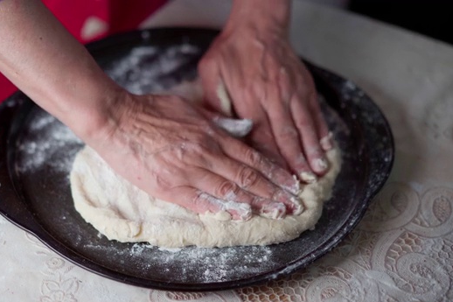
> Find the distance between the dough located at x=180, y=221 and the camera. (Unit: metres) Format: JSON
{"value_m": 0.678}
